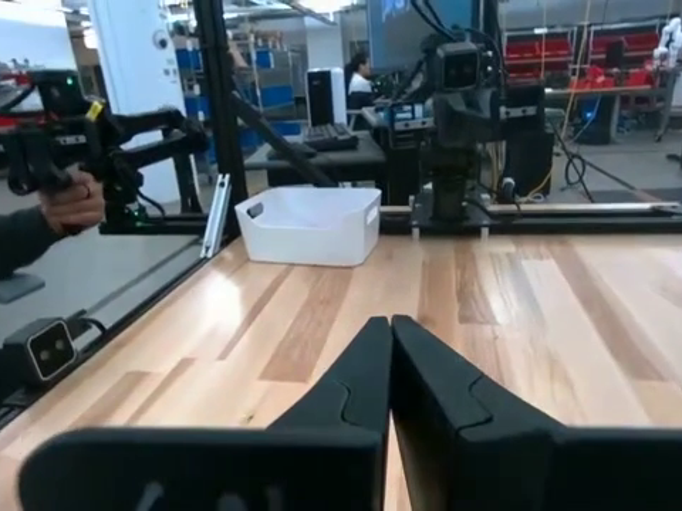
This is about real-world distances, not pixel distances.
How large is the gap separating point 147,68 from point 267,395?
12.957ft

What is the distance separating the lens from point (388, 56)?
134.8 cm

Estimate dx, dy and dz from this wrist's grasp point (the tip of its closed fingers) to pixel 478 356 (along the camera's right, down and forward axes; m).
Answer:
(0.114, 0.074, 0.312)

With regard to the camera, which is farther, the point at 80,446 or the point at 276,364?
the point at 276,364

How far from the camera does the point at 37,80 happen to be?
61.1cm

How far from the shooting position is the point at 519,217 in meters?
0.746

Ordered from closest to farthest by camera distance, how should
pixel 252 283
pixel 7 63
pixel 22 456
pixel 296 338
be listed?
pixel 22 456, pixel 296 338, pixel 252 283, pixel 7 63

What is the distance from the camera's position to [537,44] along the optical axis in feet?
15.864

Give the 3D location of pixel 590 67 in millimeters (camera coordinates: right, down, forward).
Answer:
(2570, -1939, 4705)

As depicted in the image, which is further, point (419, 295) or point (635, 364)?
point (419, 295)

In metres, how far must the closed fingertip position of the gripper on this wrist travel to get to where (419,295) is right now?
0.445

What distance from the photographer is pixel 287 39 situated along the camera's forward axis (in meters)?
4.597

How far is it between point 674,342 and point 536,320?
12.0 cm

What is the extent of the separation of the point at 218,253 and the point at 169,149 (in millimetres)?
203

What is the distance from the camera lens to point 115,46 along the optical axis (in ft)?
11.481

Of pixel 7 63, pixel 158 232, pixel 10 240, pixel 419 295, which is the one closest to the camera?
pixel 419 295

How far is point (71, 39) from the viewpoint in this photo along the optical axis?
4.577 m

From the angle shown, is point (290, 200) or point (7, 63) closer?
point (290, 200)

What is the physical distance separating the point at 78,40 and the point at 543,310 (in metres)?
5.463

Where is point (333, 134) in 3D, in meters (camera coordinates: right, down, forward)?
(-0.021, -0.341, 1.300)

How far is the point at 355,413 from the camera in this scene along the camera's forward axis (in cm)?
6.2

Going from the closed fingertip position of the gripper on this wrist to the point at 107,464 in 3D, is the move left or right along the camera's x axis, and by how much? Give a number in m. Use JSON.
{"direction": "left", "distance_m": 0.029}

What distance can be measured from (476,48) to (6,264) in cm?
76.0

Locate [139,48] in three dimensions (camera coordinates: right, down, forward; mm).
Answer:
(-1567, -1614, 3609)

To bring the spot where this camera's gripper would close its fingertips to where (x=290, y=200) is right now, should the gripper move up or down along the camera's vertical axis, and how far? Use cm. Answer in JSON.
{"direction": "up", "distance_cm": 11.0}

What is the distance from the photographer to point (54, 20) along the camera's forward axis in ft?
14.740

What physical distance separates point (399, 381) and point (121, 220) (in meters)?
0.871
